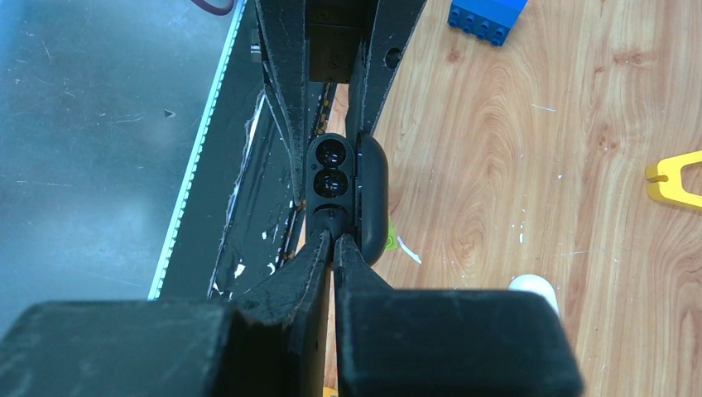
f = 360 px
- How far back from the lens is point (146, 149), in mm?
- 403 millimetres or so.
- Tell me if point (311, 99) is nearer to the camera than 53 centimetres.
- yep
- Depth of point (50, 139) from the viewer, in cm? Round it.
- Somewhere near 42 centimetres.
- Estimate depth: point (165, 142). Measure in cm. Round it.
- Around 40 centimetres.
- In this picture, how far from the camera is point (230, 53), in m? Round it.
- Maybe 0.41 metres.
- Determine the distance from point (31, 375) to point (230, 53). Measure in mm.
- 431 millimetres
